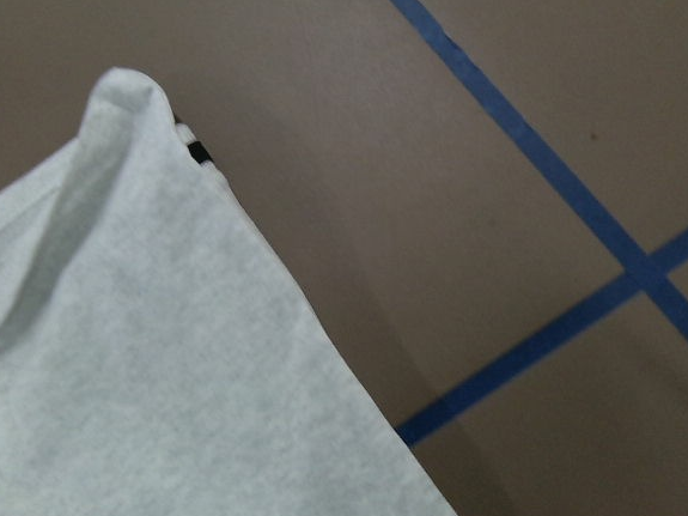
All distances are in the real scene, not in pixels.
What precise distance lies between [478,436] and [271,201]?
137 millimetres

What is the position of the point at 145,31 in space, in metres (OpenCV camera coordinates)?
(-0.107, -0.122, 0.295)

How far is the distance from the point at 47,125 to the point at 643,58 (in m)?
0.294

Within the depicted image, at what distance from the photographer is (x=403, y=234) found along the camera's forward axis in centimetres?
24.4

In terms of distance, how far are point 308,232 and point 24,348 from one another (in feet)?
0.494

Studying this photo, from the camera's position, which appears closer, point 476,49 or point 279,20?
point 476,49

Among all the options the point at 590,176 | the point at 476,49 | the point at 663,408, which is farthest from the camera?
the point at 476,49

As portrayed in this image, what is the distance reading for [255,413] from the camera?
0.768ft

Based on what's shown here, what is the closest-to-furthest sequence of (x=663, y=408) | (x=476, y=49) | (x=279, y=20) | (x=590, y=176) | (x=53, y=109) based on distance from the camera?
(x=663, y=408)
(x=590, y=176)
(x=476, y=49)
(x=279, y=20)
(x=53, y=109)

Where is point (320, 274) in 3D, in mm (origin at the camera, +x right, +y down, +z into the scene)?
(-11, 8, 248)

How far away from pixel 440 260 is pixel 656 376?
0.303 feet

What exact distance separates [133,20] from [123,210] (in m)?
0.113

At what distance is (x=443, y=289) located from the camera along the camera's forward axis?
0.236m

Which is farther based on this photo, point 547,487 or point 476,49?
point 476,49

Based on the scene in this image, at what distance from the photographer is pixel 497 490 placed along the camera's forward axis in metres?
0.217

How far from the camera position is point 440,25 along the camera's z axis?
25.8cm

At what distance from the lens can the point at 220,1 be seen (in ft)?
0.944

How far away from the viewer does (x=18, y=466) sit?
10.02 inches

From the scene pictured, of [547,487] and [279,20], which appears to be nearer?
[547,487]

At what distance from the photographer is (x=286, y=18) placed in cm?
27.7

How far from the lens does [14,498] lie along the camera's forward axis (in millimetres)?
252

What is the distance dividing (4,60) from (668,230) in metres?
0.352

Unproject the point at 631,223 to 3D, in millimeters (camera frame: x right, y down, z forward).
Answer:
(115, -14, 225)
